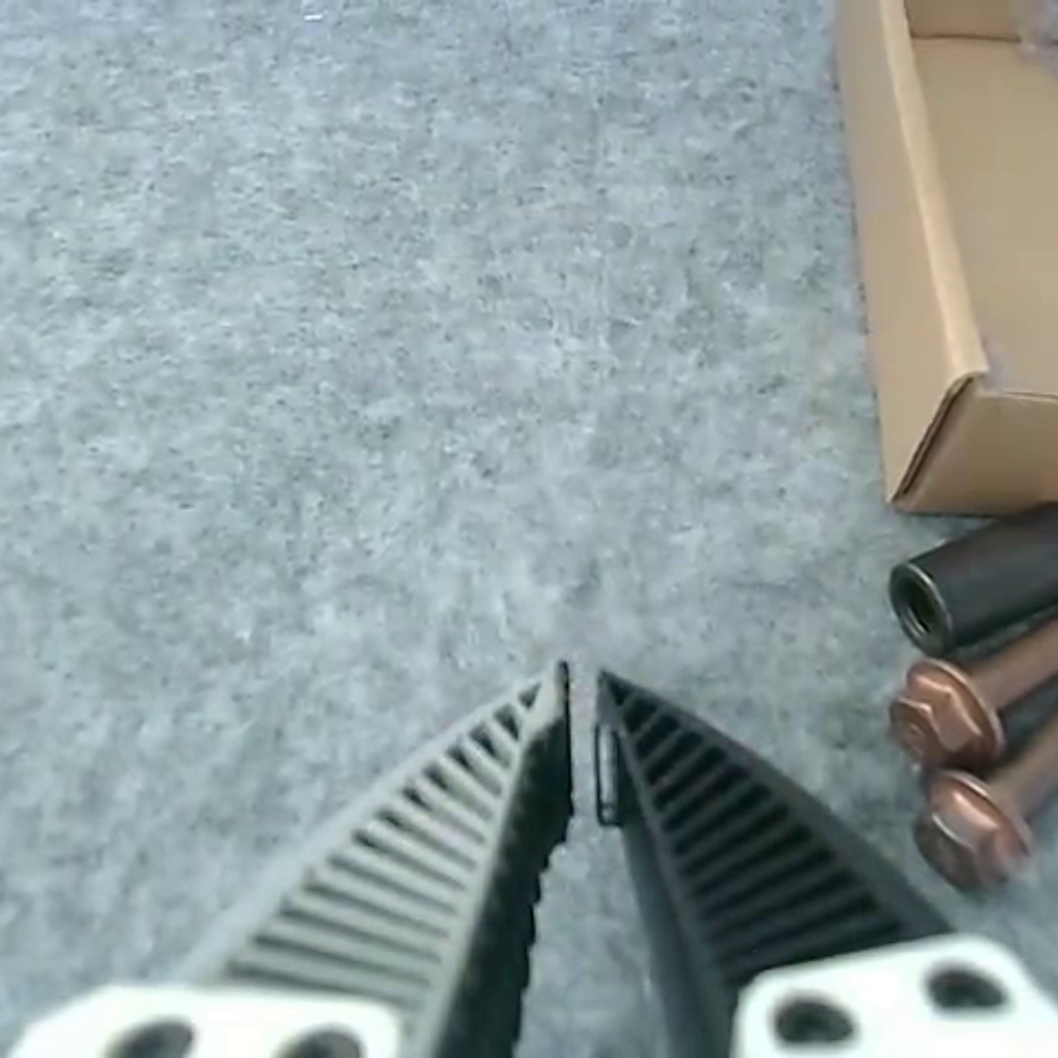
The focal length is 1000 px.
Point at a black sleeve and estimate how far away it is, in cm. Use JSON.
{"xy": [995, 571], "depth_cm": 17.8}
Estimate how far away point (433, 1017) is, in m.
0.078
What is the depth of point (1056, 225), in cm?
26.4
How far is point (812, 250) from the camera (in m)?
0.239
